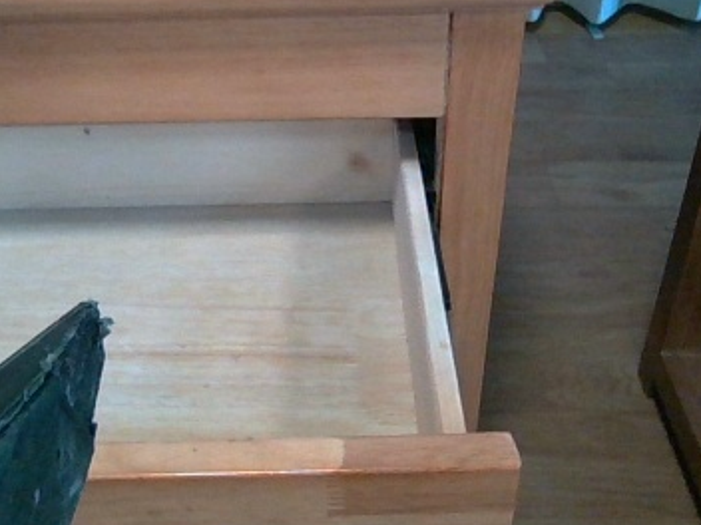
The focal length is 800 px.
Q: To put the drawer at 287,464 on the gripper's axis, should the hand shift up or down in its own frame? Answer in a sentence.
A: In the gripper frame, pointing straight at the drawer at 287,464 requires the gripper to move down.
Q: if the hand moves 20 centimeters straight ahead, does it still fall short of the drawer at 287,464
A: nope
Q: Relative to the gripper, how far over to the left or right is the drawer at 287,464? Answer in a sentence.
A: I need to move sideways to line up with the drawer at 287,464, and the move is 2.7 centimeters to the left.
